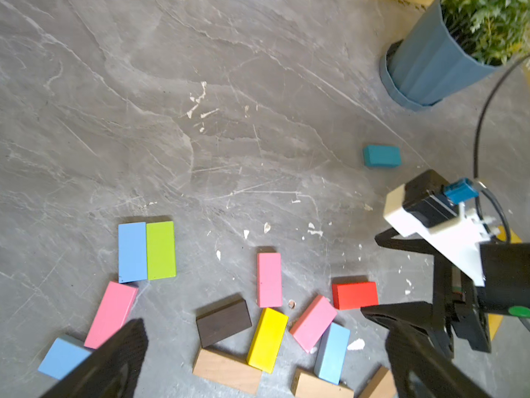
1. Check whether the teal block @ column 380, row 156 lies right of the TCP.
Yes.
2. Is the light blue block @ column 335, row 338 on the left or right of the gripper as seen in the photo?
Right.
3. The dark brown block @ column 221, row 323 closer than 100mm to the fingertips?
No.
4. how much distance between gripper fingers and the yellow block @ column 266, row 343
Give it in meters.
0.228m.
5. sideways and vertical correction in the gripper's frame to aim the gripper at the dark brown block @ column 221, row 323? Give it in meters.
0.046m left, then 0.166m down.
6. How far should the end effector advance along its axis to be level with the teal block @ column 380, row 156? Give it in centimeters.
32.0cm.
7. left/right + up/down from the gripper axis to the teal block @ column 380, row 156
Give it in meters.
0.190m right, then 0.044m down.
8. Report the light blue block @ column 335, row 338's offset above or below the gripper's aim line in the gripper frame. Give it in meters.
0.208m down.
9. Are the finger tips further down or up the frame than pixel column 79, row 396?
Up.
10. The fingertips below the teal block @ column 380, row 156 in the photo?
Yes.
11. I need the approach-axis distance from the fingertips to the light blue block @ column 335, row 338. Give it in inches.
5.6in.
